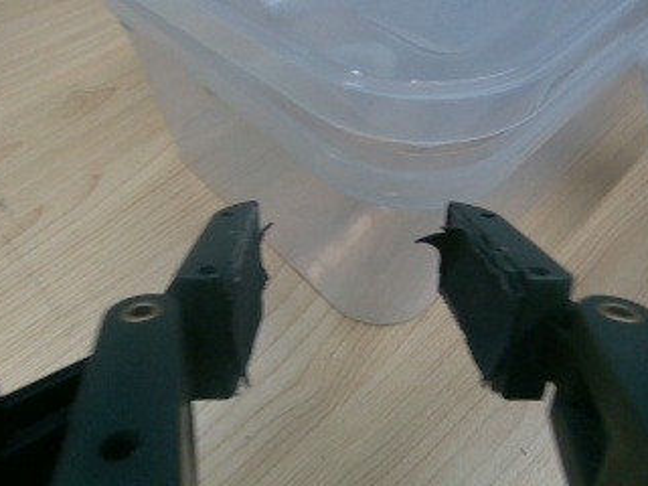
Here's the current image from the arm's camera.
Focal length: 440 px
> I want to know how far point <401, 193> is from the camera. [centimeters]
Somewhere near 12.0 centimeters.
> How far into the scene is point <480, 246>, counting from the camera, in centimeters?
Roughly 9.0 centimeters from the viewpoint.
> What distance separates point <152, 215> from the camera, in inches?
Maybe 8.9 inches.
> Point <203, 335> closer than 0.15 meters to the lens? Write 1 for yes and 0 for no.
1
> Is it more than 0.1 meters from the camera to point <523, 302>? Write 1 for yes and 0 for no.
0
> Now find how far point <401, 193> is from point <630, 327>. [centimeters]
The distance is about 6.4 centimeters.
